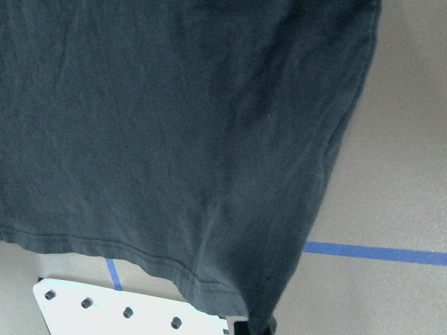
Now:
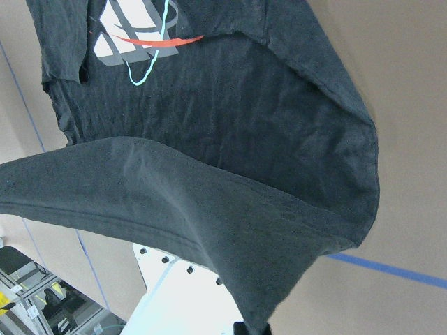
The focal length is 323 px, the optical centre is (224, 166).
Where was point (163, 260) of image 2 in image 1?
[84, 304]
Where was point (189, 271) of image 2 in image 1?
[127, 314]
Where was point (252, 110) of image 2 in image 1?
[236, 32]
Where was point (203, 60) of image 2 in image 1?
out of view
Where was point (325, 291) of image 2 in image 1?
[344, 311]
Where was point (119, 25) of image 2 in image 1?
out of view
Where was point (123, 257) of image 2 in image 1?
[18, 311]
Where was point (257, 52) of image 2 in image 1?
out of view
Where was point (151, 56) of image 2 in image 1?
out of view
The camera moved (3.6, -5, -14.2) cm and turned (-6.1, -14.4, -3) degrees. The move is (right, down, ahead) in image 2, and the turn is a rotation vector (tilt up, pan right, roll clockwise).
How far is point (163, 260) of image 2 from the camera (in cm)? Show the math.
Same point in image 1: (84, 304)
Lens distortion: small
Without the rotation = (84, 304) rotated by (6.1, 14.4, 3) degrees = (171, 252)
Parallax in x = 171 - 163 = 8 px, too small to triangulate
Estimated depth ≈ 55.2 cm
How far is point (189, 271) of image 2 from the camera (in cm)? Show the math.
Same point in image 1: (127, 314)
Lens distortion: small
Without the rotation = (127, 314) rotated by (6.1, 14.4, 3) degrees = (207, 266)
Parallax in x = 207 - 189 = 18 px
Pixels from centre = 207 - 224 = -17 px
Depth = (focal length · move right - pixels from centre · move ahead) / parallax = (323 · 3.6 - (-17) · (-14.2)) / 18 = (1162.8 - 241.4) / 18 = 921.4 / 18 = 51.2 cm
